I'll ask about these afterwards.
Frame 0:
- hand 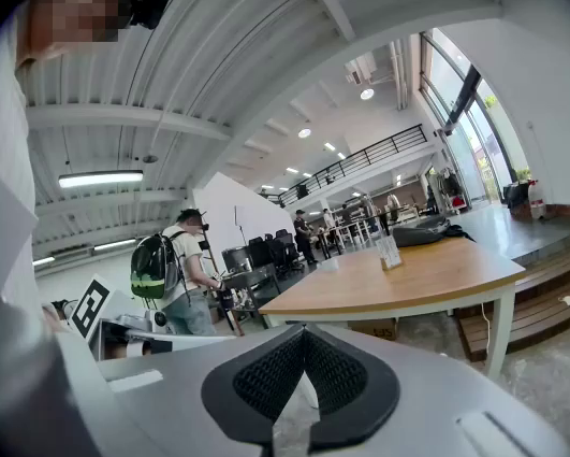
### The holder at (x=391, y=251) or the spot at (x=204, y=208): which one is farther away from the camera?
spot at (x=204, y=208)

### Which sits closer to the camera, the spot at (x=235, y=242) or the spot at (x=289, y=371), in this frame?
spot at (x=289, y=371)

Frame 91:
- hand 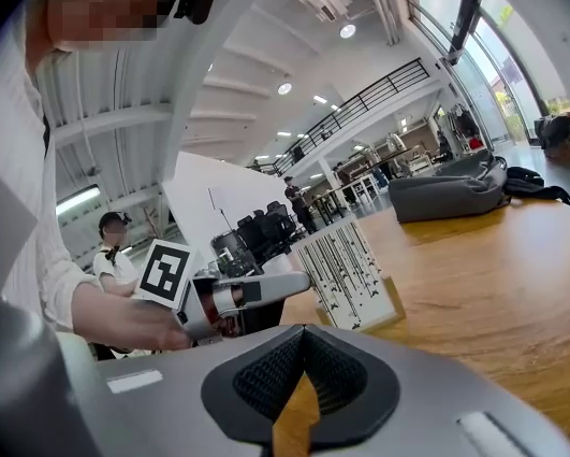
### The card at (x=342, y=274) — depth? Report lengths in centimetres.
18

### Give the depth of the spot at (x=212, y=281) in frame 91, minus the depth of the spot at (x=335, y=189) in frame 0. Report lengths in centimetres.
-594

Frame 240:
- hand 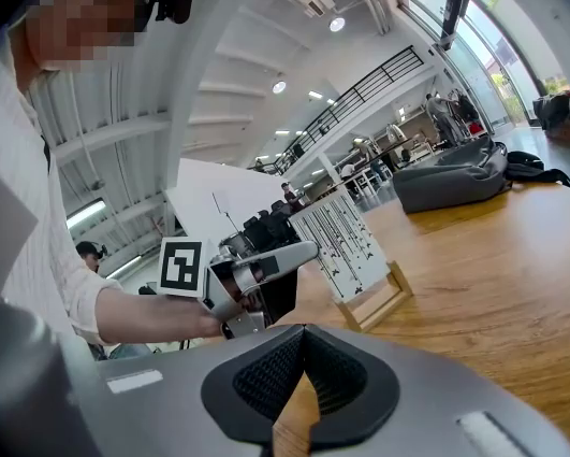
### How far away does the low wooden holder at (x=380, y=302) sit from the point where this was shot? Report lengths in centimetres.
19

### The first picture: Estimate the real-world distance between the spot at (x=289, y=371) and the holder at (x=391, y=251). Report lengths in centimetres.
75

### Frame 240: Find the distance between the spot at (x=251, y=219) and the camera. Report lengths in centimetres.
344

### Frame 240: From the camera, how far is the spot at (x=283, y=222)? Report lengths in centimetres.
351

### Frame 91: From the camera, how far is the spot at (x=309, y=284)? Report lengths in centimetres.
18

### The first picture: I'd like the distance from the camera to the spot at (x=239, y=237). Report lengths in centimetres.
379

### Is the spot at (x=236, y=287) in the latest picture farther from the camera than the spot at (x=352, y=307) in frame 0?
No.

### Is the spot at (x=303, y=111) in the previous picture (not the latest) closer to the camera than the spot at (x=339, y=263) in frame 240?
No.

